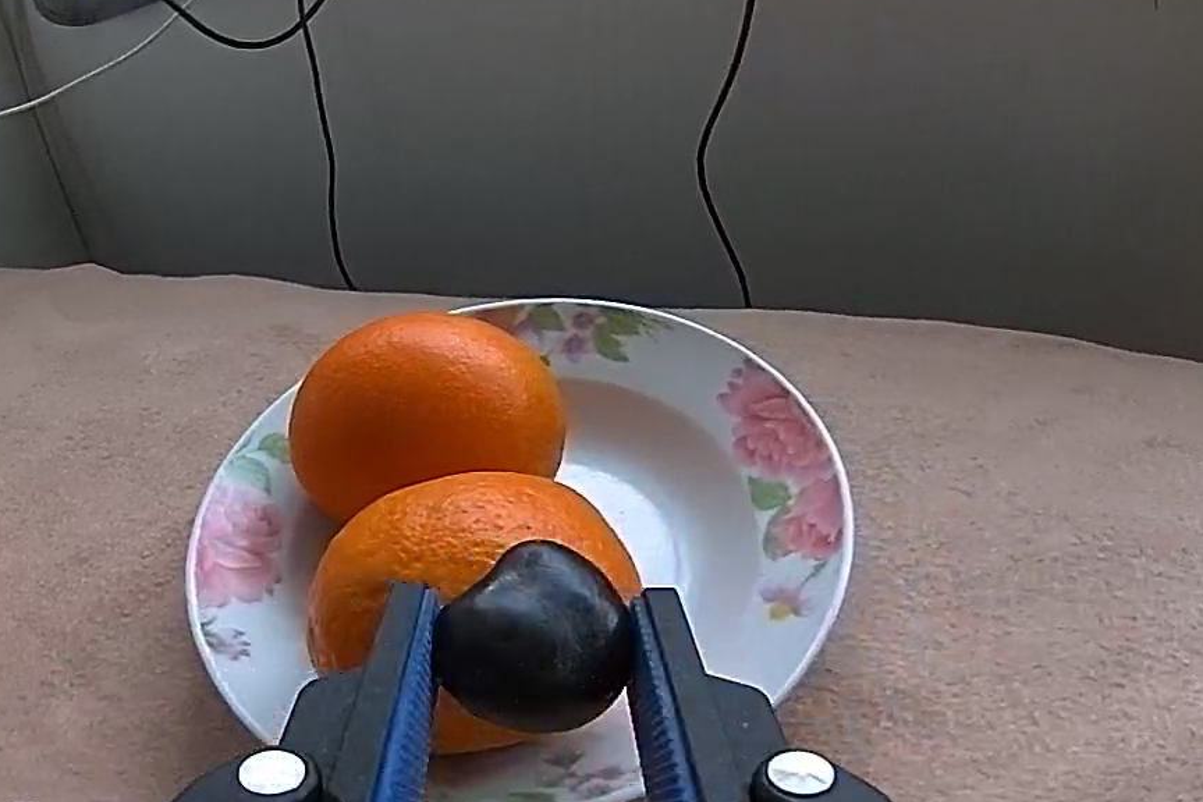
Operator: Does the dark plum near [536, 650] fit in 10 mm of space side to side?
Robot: Nope
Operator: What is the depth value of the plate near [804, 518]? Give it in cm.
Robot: Approximately 21.4 cm
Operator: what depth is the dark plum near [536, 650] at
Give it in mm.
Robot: Approximately 109 mm
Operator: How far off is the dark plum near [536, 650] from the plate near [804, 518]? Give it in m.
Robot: Approximately 0.127 m
